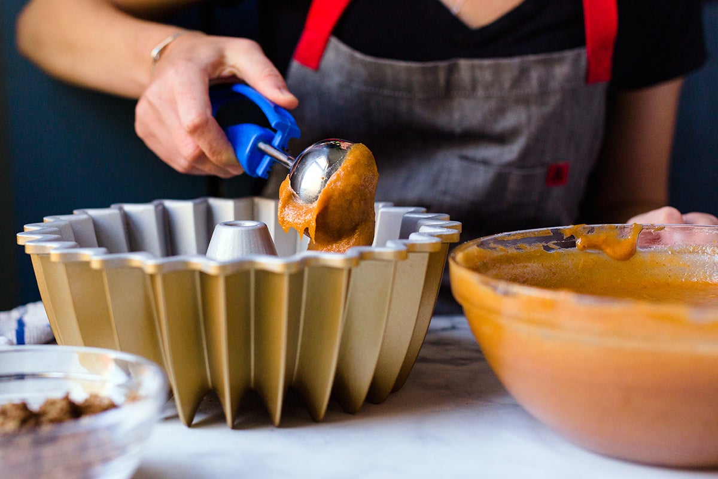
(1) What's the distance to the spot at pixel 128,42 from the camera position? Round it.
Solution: 81 cm
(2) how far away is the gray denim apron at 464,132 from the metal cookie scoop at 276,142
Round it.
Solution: 26 cm
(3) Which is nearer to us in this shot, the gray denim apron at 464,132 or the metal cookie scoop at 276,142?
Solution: the metal cookie scoop
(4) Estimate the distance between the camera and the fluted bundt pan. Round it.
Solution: 52 cm
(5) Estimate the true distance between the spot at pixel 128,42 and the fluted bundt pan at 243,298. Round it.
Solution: 37 cm
